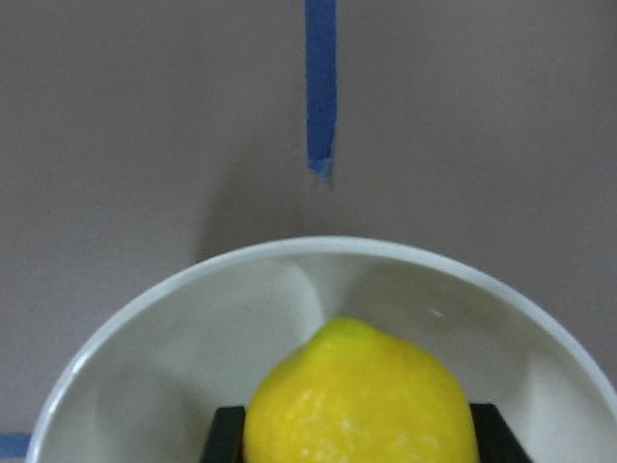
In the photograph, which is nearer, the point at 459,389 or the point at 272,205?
the point at 459,389

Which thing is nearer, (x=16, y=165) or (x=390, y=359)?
(x=390, y=359)

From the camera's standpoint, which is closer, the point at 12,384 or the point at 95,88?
the point at 95,88

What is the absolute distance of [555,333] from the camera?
175mm

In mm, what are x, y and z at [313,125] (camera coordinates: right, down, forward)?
(2, -35, 197)

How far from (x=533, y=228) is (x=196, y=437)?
131 millimetres

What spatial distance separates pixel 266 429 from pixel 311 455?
0.01 m

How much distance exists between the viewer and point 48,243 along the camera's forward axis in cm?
21.0

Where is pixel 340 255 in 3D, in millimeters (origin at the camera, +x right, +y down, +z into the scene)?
(10, 7, 185)

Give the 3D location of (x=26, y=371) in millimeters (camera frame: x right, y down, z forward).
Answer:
(-101, 50, 221)

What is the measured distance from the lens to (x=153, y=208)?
20.6 centimetres

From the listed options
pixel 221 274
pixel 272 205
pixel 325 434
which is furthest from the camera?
pixel 272 205

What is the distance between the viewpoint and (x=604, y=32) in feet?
0.61

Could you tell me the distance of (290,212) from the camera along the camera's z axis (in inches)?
8.01

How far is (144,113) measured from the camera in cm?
19.9

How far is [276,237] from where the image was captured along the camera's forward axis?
205 millimetres

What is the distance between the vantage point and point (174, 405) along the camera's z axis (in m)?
0.20

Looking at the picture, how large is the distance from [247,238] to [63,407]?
7.8 cm

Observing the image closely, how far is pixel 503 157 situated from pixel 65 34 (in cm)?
14.7

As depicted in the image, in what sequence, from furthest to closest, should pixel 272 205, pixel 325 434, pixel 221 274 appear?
1. pixel 272 205
2. pixel 221 274
3. pixel 325 434

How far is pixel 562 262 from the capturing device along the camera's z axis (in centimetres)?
20.3

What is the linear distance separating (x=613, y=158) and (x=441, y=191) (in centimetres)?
5.6
